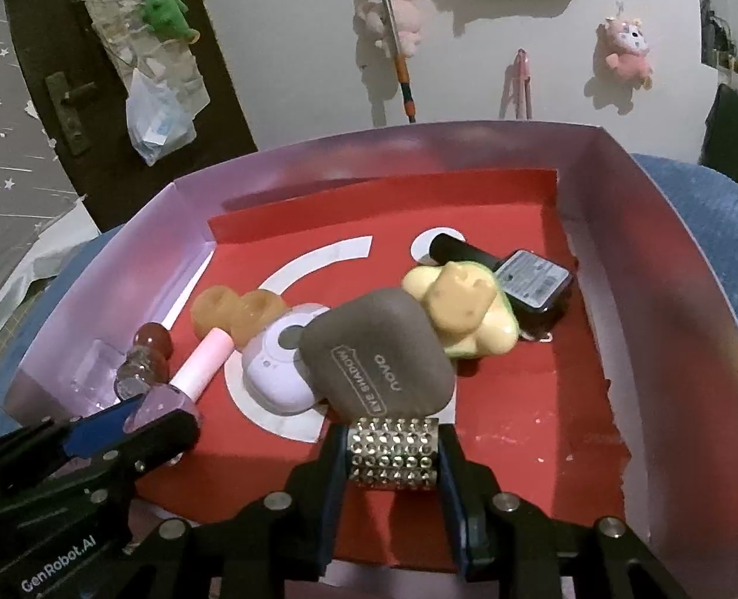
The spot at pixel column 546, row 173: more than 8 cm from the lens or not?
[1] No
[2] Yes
[2]
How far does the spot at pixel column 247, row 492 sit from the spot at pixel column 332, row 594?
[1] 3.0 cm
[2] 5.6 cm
[2]
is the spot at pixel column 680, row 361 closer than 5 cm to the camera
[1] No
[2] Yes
[1]
